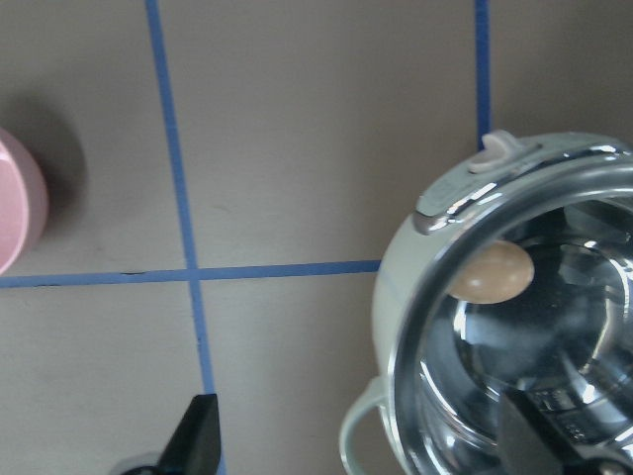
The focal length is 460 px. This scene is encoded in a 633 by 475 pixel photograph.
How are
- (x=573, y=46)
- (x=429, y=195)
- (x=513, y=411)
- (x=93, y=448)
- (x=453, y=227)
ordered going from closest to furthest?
1. (x=513, y=411)
2. (x=453, y=227)
3. (x=429, y=195)
4. (x=573, y=46)
5. (x=93, y=448)

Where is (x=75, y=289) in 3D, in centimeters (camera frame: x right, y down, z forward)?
(-21.5, 4.6, 40.0)

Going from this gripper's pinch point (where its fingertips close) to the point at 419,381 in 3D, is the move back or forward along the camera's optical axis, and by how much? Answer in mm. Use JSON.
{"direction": "forward", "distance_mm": 95}

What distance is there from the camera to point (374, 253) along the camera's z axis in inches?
14.52

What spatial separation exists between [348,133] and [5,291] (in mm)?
334

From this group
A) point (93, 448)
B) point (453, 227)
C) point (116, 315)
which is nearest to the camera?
point (453, 227)

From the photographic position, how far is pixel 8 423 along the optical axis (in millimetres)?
436

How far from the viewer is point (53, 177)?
381mm

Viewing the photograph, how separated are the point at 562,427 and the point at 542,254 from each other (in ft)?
0.404

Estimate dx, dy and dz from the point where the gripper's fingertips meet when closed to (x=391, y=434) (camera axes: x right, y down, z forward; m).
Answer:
(0.027, 0.051, 0.092)

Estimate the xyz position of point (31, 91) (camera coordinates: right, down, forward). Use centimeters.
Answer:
(-23.5, -11.8, 36.9)

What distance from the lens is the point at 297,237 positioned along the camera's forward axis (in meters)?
0.372

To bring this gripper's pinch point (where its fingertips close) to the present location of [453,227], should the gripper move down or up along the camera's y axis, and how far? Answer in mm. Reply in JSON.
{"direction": "up", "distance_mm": 63}

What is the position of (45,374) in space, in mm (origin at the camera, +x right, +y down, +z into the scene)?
(-255, 127, 421)

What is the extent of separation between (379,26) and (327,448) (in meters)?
0.353

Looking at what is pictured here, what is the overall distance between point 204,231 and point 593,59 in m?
0.321

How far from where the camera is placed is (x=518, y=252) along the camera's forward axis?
28.6 centimetres

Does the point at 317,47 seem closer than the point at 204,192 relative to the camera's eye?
Yes

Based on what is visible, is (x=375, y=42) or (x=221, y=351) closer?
(x=375, y=42)

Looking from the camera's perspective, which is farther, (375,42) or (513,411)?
(375,42)

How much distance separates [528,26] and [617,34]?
6.2 centimetres

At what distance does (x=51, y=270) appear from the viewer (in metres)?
0.399

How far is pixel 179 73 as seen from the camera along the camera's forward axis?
356 millimetres

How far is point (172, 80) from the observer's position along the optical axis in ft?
1.173

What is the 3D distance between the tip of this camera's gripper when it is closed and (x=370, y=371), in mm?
237

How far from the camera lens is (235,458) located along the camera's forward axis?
41.9 cm

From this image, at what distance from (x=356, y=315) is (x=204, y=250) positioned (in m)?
0.138
